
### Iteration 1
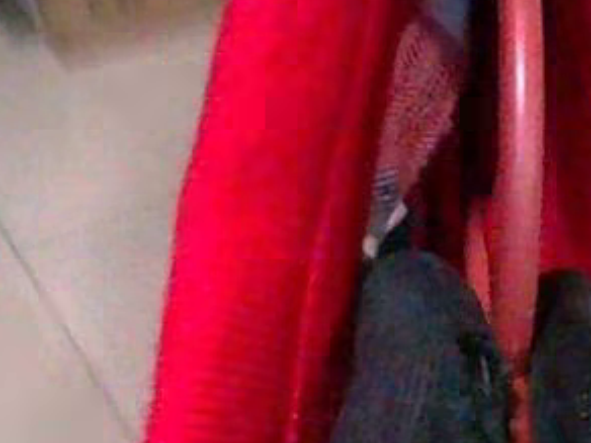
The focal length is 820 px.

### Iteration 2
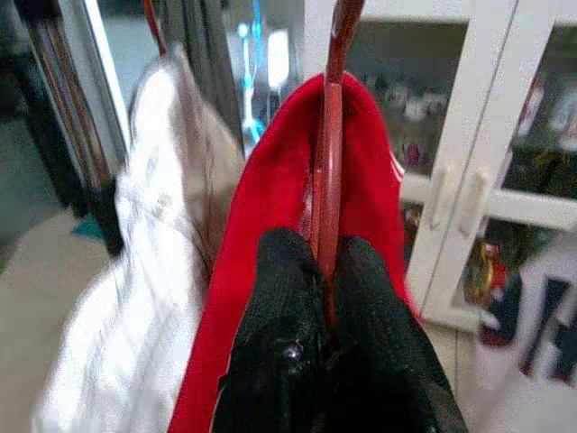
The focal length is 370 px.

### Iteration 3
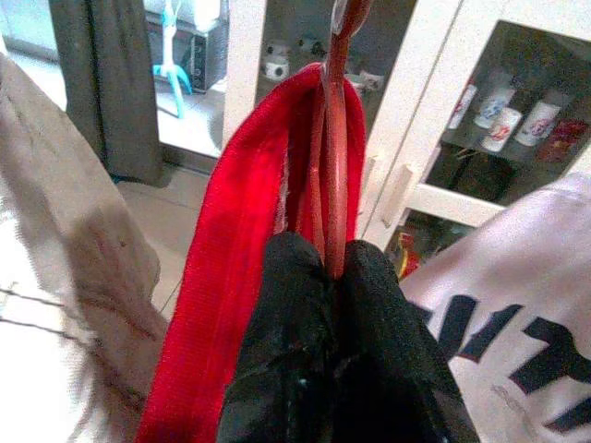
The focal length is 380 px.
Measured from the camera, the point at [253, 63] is 0.701m away.
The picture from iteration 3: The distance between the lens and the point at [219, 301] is 0.126m.
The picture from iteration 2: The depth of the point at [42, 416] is 0.182m.
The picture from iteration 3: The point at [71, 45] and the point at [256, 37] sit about 0.632m from each other.
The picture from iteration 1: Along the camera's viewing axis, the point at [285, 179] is 0.096m out.
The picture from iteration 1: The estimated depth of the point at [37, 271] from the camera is 1.072m.
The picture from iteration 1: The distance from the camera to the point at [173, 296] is 0.093m.
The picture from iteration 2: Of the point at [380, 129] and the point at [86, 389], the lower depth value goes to the point at [380, 129].
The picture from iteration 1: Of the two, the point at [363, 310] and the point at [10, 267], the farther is the point at [10, 267].
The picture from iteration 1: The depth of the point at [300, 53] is 0.097m.
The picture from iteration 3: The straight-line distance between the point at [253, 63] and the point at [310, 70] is 0.626m.
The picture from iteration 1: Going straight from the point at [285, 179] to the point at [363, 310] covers 0.020m.
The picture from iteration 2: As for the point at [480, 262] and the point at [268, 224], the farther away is the point at [480, 262].
